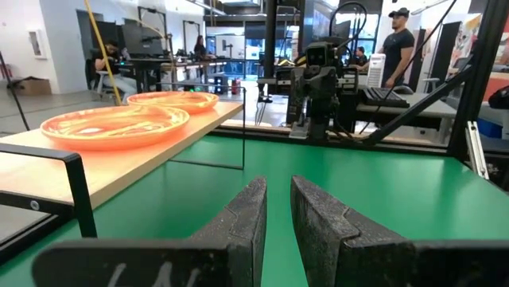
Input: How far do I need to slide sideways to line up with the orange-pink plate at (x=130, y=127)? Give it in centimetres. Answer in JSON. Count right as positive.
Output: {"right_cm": -17.7}
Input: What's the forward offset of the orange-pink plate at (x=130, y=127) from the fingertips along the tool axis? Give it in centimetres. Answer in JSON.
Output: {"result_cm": 22.7}
